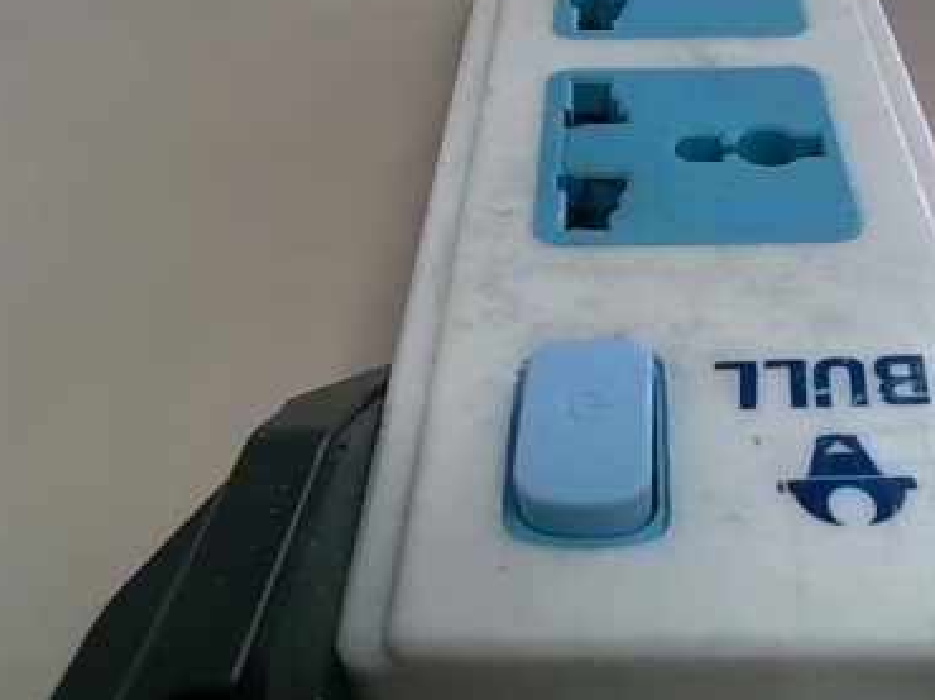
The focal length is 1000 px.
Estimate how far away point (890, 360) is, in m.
0.088
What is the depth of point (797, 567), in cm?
7.3
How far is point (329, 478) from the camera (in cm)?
7.6
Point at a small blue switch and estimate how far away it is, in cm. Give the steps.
Position in the image: (585, 476)
Edges: (514, 442), (655, 442)
Apparent size = 655 - 514 = 141 px
Actual size: about 1.1 cm
Distance = focal length * actual size / apparent size = 1000 * 1.1 / 141 = 7.8 cm
